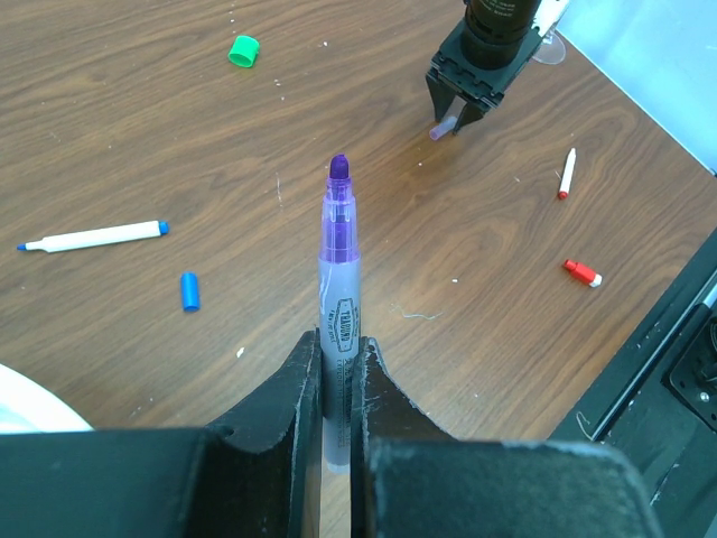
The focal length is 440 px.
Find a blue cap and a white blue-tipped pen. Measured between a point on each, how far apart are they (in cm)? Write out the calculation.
Blue cap: pixel (191, 283), depth ≈ 36.2 cm
White blue-tipped pen: pixel (81, 240), depth ≈ 35.7 cm
Offset across the image ≈ 9.6 cm
Depth offset = 36.2 - 35.7 = 0.5 cm
Total distance = √(offset across the image² + depth offset²) = √(9.6² + 0.5²) = 9.6 cm
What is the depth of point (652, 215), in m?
0.540
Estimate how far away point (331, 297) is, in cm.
11.5
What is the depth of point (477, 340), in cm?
41.3
